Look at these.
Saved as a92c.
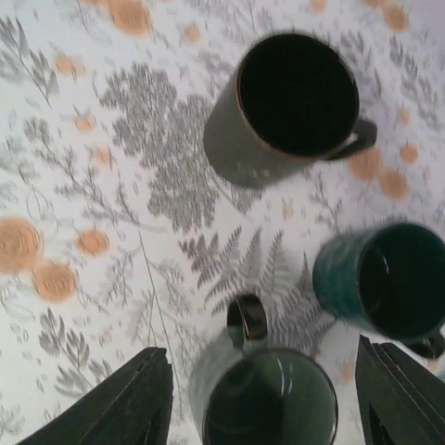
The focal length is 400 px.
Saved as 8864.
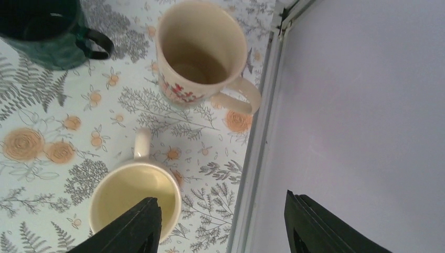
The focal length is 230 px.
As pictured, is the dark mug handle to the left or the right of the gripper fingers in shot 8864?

left

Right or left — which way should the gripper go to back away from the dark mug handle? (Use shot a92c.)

left

